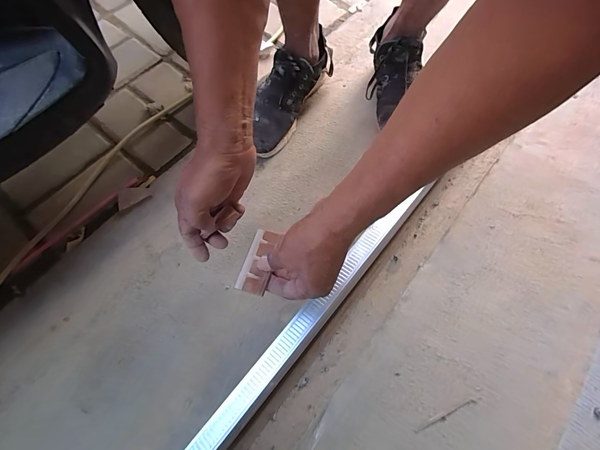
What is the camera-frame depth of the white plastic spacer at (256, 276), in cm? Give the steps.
Edge pixels: (269, 231), (248, 293)
True size across the view ≈ 8.3 cm
Size in the image = √((269 - 248)² + (293 - 231)²) = 65 px
Focal length ≈ 320 px
Distance from the camera = focal length × true size / size in the image = 320 × 8.3 / 65 = 40.9 cm
